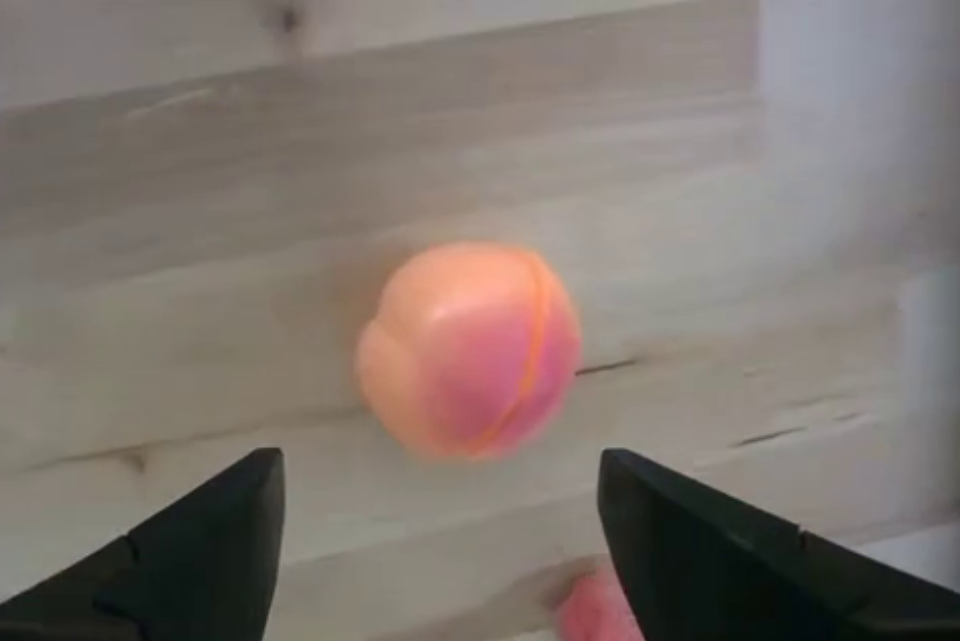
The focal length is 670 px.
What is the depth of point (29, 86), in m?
0.15
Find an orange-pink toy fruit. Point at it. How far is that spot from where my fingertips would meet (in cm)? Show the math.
Where the fingertips would meet: at (459, 480), depth ≈ 10.9 cm
Orange-pink toy fruit: at (470, 338), depth ≈ 13.8 cm
Ahead = object depth - fingertip depth = 13.8 - 10.9 = 2.9 cm
Right of the fingertips ≈ 0.5 cm
Down from the fingertips ≈ -2.4 cm
Distance = √(ahead² + right² + down²) = √(2.9² + 0.5² + (-2.4)²) = 3.8 cm
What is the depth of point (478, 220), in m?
0.18
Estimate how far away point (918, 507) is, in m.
0.22
